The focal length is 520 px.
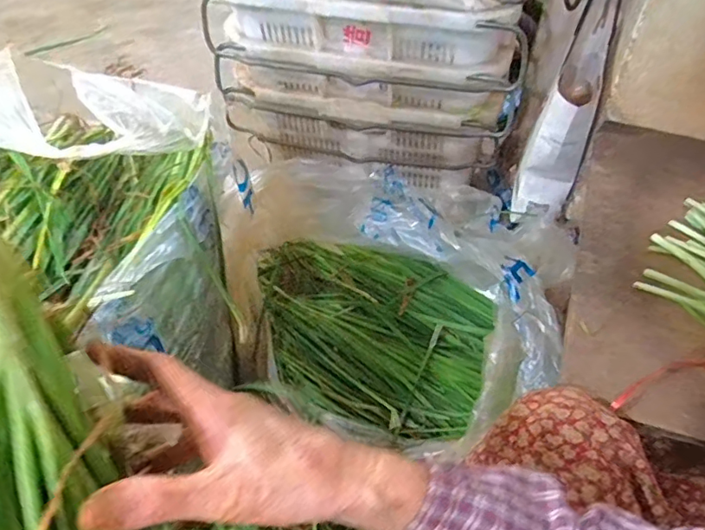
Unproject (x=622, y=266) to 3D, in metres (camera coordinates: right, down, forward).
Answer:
(0.310, 0.001, 0.578)

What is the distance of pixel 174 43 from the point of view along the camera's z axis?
1.622 meters

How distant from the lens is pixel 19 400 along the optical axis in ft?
0.719

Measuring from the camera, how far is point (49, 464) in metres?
0.224

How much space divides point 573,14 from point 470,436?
711 mm

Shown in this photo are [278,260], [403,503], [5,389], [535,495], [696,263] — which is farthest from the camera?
[278,260]

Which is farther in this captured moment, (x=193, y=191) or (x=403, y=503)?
(x=193, y=191)

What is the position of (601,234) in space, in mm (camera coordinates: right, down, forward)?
(299, -37, 608)

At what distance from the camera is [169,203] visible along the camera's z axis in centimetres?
57.7

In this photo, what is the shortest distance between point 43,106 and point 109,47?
1.109 metres

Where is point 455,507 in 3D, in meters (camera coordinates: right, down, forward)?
(0.052, 0.122, 0.253)

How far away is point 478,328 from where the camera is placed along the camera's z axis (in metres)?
0.789

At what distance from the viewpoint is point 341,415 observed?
2.363ft

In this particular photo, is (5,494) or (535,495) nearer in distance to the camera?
(5,494)

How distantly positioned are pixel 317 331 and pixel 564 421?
1.469ft

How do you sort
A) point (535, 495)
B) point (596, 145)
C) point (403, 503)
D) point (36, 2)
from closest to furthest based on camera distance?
point (403, 503), point (535, 495), point (596, 145), point (36, 2)

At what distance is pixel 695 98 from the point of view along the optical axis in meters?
0.682

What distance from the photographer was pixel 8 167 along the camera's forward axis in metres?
0.630

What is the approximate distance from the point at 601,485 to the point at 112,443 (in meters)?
0.346

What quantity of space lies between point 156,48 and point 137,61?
0.066 metres

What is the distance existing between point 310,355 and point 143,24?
1.405 m

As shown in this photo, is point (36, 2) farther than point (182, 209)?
Yes

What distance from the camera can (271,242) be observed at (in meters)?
0.872
